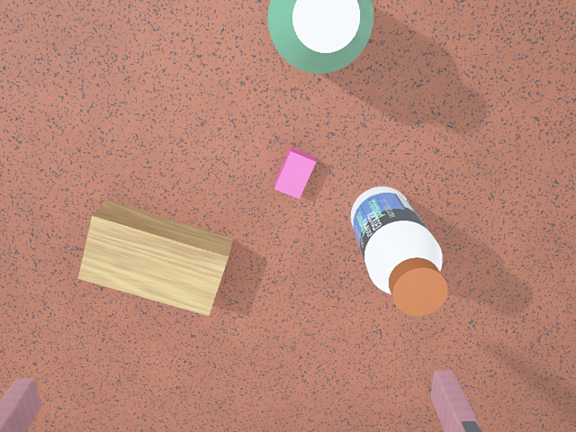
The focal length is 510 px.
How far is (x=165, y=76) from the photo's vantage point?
356mm

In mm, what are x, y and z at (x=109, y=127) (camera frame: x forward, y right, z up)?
(368, -129, 64)

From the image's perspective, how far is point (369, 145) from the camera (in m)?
0.374

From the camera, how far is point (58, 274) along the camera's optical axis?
1.342 ft

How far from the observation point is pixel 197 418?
46.0 cm

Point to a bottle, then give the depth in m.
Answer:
[320,31], 0.229 m

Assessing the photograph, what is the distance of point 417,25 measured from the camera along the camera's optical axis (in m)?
0.345

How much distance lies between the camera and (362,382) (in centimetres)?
44.7

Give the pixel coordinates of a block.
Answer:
[294, 173]

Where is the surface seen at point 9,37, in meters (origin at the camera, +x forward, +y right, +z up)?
(0.346, -0.189, 0.121)

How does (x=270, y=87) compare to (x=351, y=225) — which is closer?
(x=270, y=87)

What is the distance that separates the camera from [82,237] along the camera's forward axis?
398 millimetres

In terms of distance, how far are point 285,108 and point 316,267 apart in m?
0.129

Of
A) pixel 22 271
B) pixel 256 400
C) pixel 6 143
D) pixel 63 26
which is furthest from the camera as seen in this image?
pixel 256 400

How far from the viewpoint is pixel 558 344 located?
43.5 cm

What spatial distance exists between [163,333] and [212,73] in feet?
0.716

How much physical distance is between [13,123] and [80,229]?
0.089 meters

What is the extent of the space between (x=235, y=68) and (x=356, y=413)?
316 millimetres

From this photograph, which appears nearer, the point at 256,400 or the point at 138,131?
the point at 138,131
